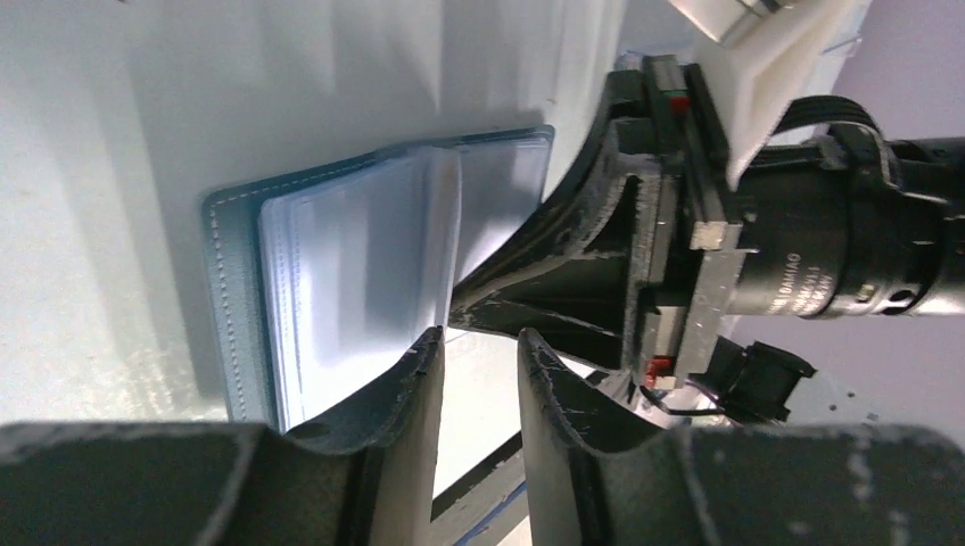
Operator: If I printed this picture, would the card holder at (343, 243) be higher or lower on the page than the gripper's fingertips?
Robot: Higher
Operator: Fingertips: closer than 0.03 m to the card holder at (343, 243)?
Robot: No
